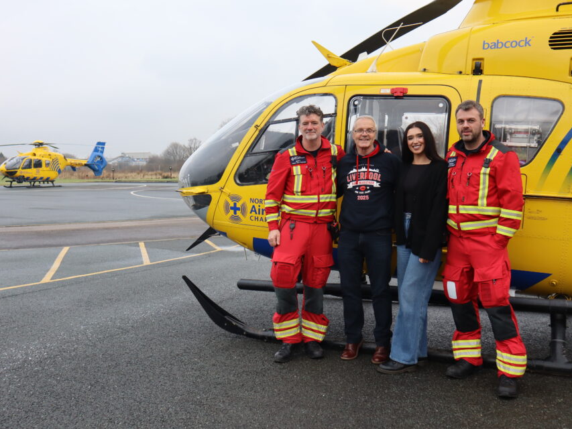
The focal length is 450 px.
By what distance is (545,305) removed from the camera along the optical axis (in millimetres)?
3416

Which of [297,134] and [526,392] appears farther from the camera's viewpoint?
[297,134]

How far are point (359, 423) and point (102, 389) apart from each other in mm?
1883

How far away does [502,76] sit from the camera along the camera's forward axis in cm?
365

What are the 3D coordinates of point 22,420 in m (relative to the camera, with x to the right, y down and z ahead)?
(-1.72, 1.34, 2.89)

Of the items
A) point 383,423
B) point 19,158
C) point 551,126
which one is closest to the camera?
point 383,423

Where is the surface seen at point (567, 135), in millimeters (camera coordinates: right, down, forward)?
(2112, -591, 3387)

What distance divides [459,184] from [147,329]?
3311mm

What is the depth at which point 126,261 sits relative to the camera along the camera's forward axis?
801cm

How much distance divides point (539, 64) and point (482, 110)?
3.15 ft

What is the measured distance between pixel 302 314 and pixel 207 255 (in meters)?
4.97

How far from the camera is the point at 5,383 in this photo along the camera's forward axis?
3.42m

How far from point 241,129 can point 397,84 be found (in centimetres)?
155

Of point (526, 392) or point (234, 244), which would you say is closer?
point (526, 392)

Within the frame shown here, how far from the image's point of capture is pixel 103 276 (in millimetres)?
6827

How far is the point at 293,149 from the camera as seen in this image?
3.70 metres

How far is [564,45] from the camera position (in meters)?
3.59

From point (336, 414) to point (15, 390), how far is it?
237cm

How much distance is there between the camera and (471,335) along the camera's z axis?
344cm

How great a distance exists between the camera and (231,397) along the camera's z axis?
10.5 ft

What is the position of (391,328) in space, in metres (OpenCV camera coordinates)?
(1.13, 1.22, 4.81)

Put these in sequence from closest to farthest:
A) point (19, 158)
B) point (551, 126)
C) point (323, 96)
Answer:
point (551, 126)
point (323, 96)
point (19, 158)

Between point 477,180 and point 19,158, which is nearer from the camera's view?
point 477,180
